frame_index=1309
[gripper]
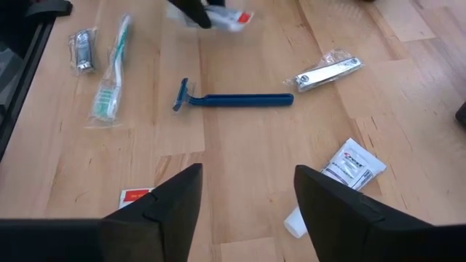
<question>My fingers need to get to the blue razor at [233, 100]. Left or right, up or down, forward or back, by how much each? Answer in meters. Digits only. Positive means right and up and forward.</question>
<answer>(-0.008, 0.004, 0.132)</answer>
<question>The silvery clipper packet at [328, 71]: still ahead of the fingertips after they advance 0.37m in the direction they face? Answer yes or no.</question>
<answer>No</answer>
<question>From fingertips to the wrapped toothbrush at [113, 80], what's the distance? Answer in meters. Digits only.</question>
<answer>0.219</answer>
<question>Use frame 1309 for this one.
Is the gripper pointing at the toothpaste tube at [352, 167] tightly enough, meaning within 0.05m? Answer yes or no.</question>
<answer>No</answer>
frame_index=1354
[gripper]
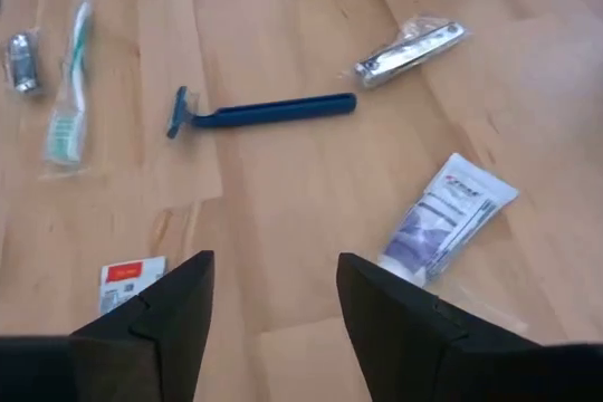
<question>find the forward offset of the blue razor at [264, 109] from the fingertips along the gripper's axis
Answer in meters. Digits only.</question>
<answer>0.133</answer>
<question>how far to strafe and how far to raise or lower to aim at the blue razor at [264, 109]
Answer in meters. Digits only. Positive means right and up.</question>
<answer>(-0.002, 0.031)</answer>
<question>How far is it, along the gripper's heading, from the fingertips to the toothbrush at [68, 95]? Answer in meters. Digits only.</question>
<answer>0.177</answer>
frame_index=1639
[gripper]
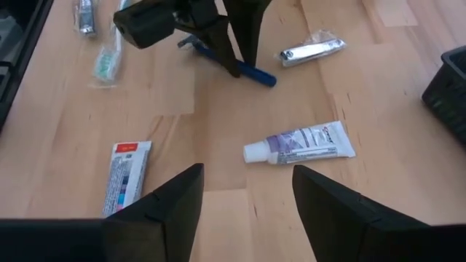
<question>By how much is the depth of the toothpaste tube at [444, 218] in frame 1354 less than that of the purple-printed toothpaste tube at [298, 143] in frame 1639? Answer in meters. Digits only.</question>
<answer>0.032</answer>
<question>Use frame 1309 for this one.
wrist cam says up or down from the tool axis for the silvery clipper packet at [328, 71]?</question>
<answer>up</answer>
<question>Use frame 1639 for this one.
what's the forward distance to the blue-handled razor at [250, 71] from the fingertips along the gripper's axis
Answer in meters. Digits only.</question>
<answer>0.161</answer>
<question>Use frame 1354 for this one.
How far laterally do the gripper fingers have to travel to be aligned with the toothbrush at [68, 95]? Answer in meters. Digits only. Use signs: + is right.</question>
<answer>-0.142</answer>
